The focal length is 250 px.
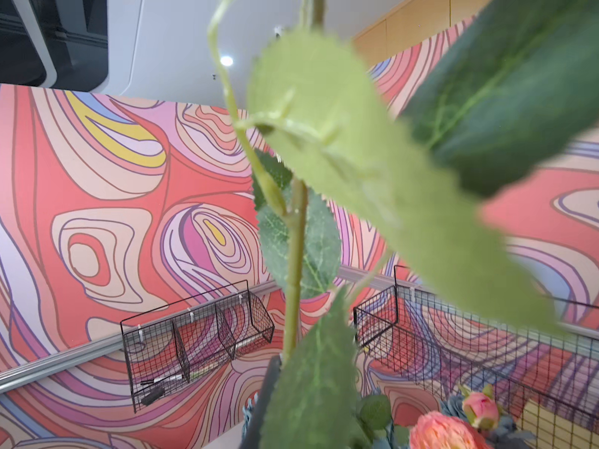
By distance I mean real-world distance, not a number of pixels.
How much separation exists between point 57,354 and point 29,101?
1.716 ft

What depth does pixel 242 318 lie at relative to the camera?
0.83m

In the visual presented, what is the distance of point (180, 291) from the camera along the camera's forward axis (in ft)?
2.35

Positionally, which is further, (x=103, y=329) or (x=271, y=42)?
(x=103, y=329)

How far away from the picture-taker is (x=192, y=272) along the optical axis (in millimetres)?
735

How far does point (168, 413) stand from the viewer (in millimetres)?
721

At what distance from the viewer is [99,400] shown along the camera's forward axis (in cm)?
61.5

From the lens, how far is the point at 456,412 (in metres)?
0.32

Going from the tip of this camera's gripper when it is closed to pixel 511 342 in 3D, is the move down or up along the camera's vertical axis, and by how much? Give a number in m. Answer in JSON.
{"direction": "down", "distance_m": 0.152}

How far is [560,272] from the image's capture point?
419mm

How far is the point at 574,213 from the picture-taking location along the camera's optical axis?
1.314 feet

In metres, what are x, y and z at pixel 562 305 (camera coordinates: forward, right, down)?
(0.420, 0.421, 0.121)

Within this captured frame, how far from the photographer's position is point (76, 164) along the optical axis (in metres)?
0.56

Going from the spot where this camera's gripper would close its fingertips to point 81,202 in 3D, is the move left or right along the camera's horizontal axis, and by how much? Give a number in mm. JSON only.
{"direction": "left", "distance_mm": 508}

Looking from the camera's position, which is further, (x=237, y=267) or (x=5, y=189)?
(x=237, y=267)

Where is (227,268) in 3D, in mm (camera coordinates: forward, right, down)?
(802, -233, 131)

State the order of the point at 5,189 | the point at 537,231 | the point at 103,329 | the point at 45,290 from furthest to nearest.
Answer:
the point at 103,329 > the point at 45,290 > the point at 5,189 > the point at 537,231

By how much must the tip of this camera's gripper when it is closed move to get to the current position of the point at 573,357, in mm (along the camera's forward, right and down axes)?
(322, 437, 146)

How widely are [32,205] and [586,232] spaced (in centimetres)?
101.2

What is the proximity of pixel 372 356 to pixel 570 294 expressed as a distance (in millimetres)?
468

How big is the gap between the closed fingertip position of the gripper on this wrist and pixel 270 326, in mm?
682

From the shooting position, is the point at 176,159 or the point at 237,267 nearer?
the point at 176,159

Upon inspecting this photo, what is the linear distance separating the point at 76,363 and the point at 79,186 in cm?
38.4

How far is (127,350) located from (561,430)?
834 mm

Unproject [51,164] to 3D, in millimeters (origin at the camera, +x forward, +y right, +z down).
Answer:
(531, -547, -124)

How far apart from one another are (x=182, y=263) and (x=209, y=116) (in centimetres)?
41.1

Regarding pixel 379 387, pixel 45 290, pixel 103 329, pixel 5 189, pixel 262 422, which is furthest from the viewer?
pixel 379 387
